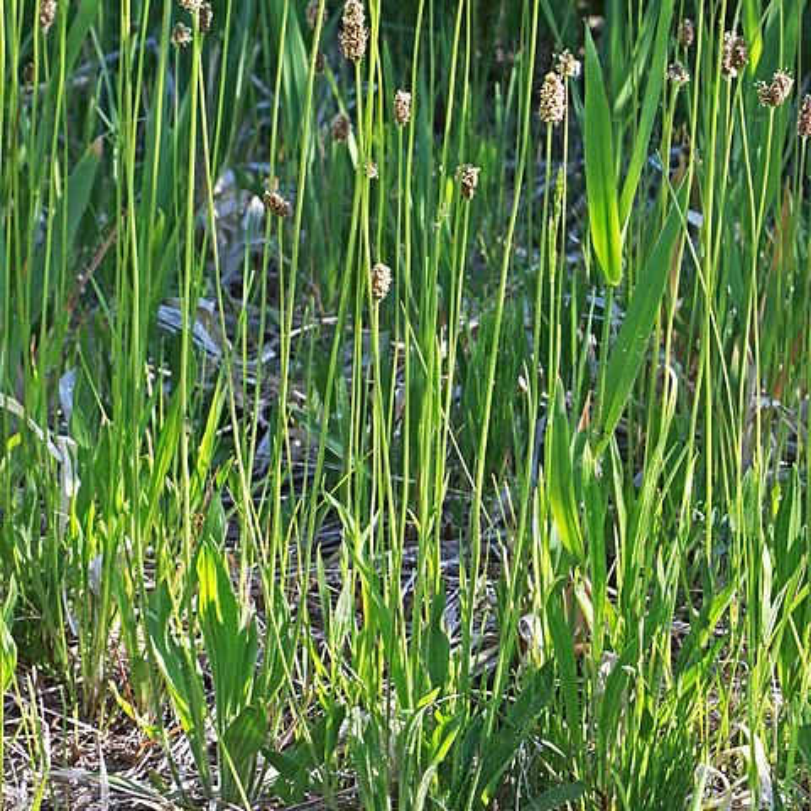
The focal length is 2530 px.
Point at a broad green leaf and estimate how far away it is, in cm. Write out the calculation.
Position in the image: (639, 325)
Endpoints: (595, 453), (683, 186)
Size in pixels = √((683 − 595)² + (453 − 186)²) = 281 px
Real size ≈ 13.5 cm
Depth = focal length × real size / size in pixels = 2530 × 13.5 / 281 = 121.5 cm
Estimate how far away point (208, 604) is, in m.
1.194
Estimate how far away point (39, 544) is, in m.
1.342
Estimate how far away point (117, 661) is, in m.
1.329
